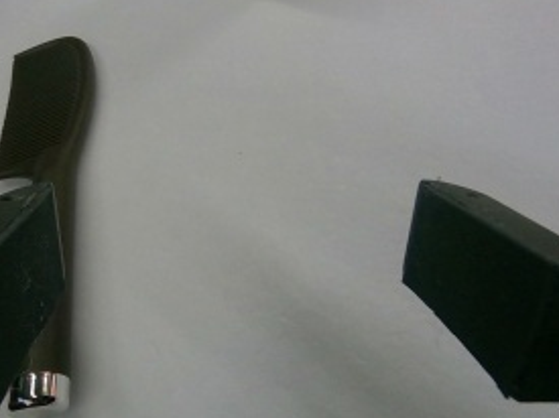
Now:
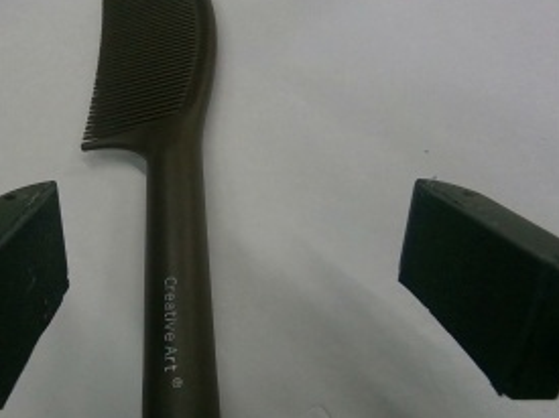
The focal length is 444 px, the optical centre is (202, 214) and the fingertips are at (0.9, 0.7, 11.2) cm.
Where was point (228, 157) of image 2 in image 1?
[99, 175]
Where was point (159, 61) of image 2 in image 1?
[50, 106]
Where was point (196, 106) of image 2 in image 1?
[72, 138]
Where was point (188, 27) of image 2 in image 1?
[72, 78]
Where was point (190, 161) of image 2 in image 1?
[64, 182]
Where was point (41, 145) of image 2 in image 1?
out of view
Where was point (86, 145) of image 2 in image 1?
out of view
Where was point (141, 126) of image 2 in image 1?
[31, 158]
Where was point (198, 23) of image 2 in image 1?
[80, 74]
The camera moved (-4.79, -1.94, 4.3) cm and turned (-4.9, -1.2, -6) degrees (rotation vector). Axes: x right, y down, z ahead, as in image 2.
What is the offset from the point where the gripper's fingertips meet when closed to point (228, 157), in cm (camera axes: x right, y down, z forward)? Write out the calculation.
In image 1: (99, 175)
Lens distortion: small
With the camera's turn undone = (99, 175) rotated by (4.9, 1.2, 6) degrees = (114, 126)
Parallax in x = 114 - 228 = -114 px
Pixels from centre = 114 - 202 = -88 px
Depth = (focal length * move right - pixels from centre * move ahead) / parallax = (444 * (-4.79) - (-88) * 4.3) / (-114) = (-2126.76 - (-378.4)) / (-114) = -1748.36 / (-114) = 15.3 cm
Right of the camera = (x - centre x) * depth / focal length = (228 - 202) * 15.3 / 444 = 0.9 cm
Down from the camera = (y - centre y) * depth / focal length = (157 - 214) * 15.3 / 444 = -2.0 cm
From the fingertips = (right, down, depth) - fingertips = (0.9, -2.0, 15.3) - (0.9, 0.7, 11.2) = (0.0, -2.7, 4.1) cm
Between the fingers? no
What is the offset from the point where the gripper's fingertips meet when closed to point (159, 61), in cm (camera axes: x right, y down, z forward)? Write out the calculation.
In image 1: (50, 106)
Lens distortion: small
With the camera's turn undone = (50, 106) rotated by (4.9, 1.2, 6) degrees = (71, 50)
Parallax in x = 71 - 159 = -88 px
Pixels from centre = 71 - 202 = -131 px
Depth = (focal length * move right - pixels from centre * move ahead) / parallax = (444 * (-4.79) - (-131) * 4.3) / (-88) = (-2126.76 - (-563.3)) / (-88) = -1563.46 / (-88) = 17.8 cm
Right of the camera = (x - centre x) * depth / focal length = (159 - 202) * 17.8 / 444 = -1.7 cm
Down from the camera = (y - centre y) * depth / focal length = (61 - 214) * 17.8 / 444 = -6.1 cm
From the fingertips = (right, down, depth) - fingertips = (-1.7, -6.1, 17.8) - (0.9, 0.7, 11.2) = (-2.6, -6.8, 6.6) cm
Between the fingers? no
